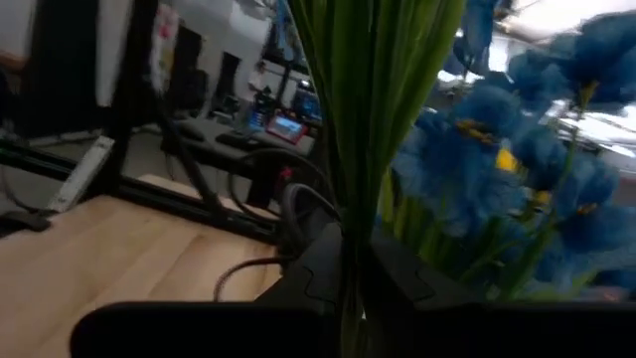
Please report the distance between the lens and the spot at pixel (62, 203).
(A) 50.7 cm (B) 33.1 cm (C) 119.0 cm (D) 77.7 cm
(A)

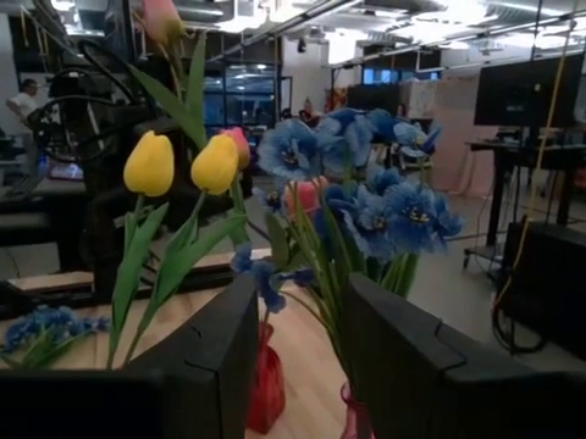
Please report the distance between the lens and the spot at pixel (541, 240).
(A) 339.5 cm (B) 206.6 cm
(B)

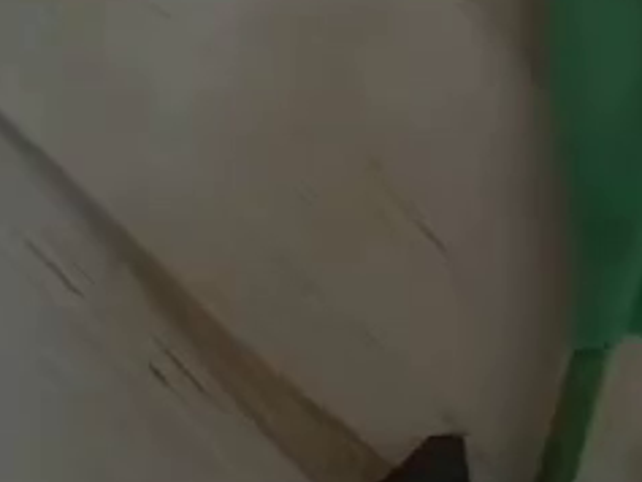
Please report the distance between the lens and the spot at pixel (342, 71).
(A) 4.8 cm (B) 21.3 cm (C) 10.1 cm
(C)

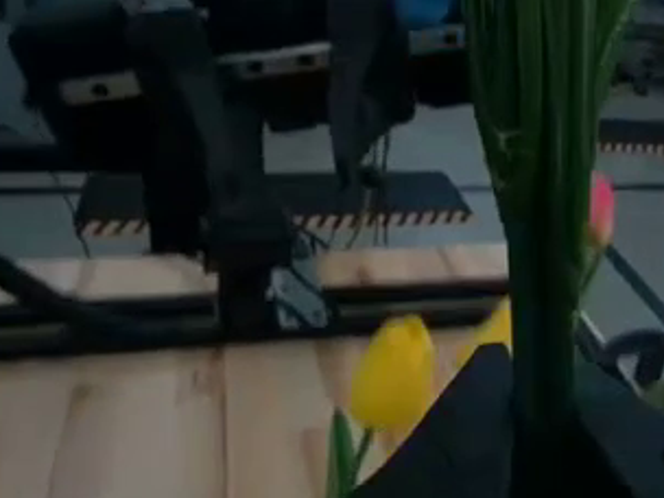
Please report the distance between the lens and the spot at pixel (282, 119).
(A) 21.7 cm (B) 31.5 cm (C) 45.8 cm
(B)

